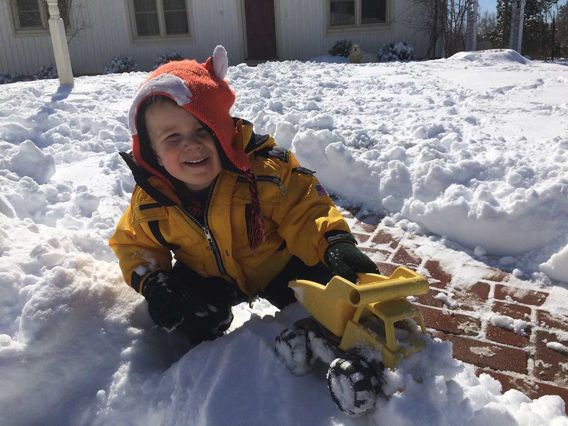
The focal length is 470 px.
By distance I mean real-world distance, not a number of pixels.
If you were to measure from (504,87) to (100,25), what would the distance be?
11.7m

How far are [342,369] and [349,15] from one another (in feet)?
45.2

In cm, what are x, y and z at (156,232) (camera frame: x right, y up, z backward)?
(-53, -8, -196)

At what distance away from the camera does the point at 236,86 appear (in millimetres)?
6613

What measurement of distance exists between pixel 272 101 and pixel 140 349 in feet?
12.8

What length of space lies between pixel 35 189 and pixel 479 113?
3.95m

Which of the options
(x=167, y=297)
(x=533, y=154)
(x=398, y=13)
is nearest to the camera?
(x=167, y=297)

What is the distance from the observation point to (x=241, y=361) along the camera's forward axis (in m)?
1.67

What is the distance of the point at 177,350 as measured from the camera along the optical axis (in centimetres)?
195

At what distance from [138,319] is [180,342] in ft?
0.66

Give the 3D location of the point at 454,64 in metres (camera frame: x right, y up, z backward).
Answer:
(3.07, 2.68, -8.49)

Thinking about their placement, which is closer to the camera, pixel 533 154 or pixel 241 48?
pixel 533 154

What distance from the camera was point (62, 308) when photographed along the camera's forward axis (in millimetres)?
1827

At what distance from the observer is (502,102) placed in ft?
16.4

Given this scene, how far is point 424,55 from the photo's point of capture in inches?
533

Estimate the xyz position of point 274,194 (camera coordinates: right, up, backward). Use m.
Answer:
(-0.04, 0.08, -1.91)

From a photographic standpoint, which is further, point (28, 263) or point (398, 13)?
point (398, 13)

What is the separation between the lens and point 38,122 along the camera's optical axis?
4.43 metres

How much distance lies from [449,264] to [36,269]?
2.09 m

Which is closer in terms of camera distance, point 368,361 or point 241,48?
point 368,361

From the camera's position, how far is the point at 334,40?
1345cm

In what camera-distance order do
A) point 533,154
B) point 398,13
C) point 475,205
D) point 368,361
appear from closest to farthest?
point 368,361, point 475,205, point 533,154, point 398,13

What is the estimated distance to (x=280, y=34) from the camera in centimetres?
1349
